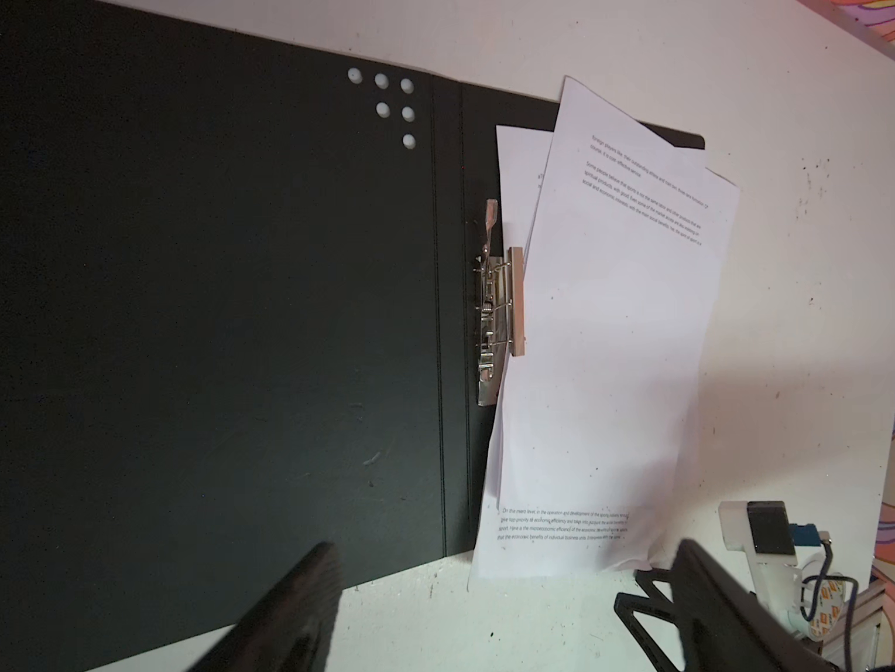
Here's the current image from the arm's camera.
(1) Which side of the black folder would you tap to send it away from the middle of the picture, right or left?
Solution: Right.
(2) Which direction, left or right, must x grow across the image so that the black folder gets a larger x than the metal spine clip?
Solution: Left.
